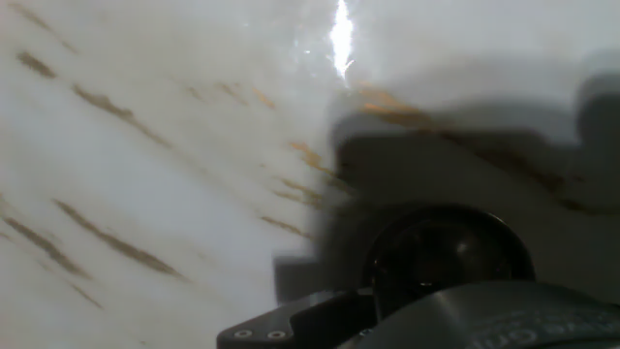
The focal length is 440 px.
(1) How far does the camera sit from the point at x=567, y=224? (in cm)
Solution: ~20.5 cm
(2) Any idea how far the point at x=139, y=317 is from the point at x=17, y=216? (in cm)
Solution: ~8.0 cm
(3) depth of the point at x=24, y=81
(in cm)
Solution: ~20.8 cm
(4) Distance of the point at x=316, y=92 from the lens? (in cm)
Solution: ~20.0 cm
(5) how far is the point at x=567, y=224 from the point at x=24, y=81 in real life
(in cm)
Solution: ~26.4 cm
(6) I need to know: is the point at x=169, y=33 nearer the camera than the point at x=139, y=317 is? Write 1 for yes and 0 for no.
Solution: 1
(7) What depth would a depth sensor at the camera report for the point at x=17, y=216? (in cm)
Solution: ~22.3 cm
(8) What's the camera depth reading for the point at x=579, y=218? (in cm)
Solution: ~20.4 cm
